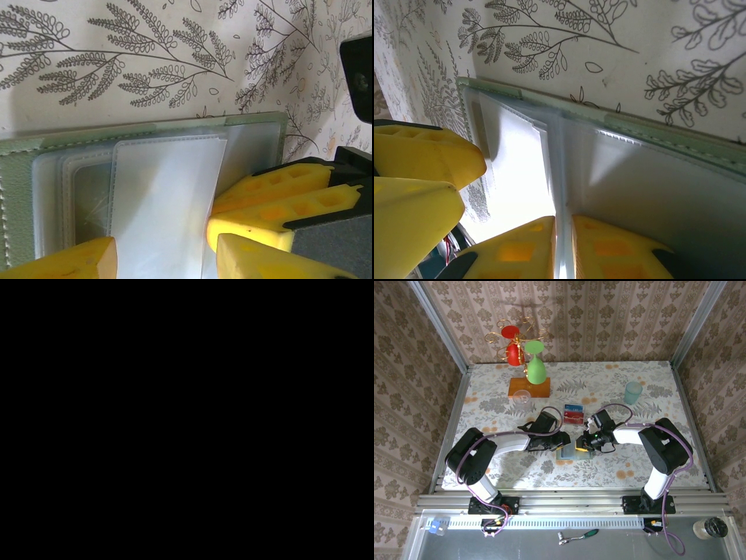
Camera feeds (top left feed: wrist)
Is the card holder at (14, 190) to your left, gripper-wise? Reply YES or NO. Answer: YES
